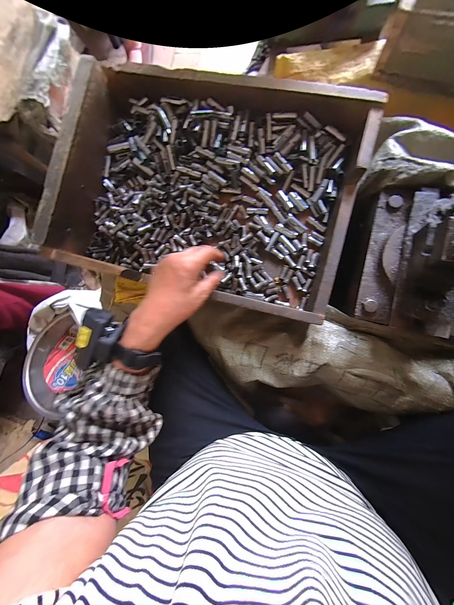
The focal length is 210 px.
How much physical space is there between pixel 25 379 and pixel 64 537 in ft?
2.027

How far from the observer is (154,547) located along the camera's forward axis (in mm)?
182

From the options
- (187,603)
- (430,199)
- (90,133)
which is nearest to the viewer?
(187,603)

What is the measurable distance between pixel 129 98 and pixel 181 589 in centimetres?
63.3

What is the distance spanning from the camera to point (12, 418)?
928 mm

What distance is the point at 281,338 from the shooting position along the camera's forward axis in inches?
15.10

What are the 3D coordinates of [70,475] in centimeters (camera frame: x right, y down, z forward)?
(-16.3, 18.0, 22.3)

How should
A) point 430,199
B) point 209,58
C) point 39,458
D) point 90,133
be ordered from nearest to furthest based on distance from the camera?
point 39,458, point 430,199, point 90,133, point 209,58

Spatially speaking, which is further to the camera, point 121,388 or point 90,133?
point 90,133

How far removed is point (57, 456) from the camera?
9.13 inches

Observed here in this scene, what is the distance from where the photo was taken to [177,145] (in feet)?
1.200

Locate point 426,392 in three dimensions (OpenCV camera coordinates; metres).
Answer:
(0.307, 0.139, 0.330)

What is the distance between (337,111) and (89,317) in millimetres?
451

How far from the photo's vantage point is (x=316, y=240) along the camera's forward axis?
1.208 feet

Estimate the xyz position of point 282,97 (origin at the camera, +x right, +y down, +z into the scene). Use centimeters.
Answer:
(8.5, -31.5, 32.9)

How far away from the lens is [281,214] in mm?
380

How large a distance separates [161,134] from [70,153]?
147mm

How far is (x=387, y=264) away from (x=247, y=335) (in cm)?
24.5

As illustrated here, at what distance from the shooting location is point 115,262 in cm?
40.6

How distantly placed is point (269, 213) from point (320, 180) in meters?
0.094

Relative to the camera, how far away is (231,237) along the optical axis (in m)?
0.389

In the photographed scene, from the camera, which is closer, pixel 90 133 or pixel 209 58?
pixel 90 133

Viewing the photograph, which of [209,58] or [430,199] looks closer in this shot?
[430,199]
